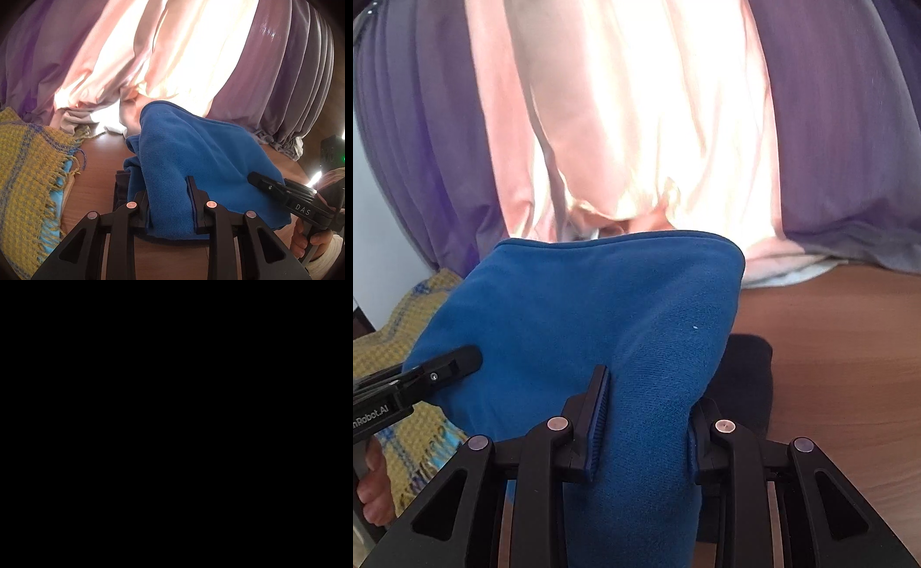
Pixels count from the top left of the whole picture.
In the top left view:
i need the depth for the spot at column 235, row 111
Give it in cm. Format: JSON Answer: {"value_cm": 45.9}
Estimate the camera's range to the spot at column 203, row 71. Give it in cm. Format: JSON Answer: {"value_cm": 31.3}
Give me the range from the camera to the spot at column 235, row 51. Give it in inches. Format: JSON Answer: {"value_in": 10.3}
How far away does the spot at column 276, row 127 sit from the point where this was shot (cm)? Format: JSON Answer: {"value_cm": 55.9}
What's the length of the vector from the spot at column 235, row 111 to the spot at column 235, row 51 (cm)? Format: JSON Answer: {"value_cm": 24.5}
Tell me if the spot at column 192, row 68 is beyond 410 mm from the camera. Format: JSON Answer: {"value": false}
